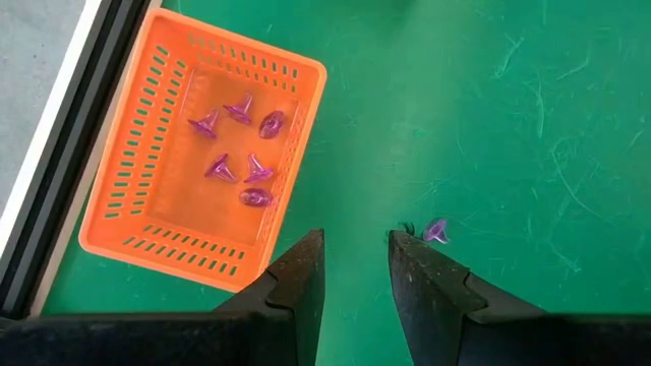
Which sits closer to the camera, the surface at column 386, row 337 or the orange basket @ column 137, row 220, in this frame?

The orange basket @ column 137, row 220.

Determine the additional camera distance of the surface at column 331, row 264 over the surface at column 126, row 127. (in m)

0.064 meters.

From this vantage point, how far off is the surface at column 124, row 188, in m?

0.216 meters.

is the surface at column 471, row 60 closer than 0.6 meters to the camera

Yes.

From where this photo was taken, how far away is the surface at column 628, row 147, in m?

0.285 meters.

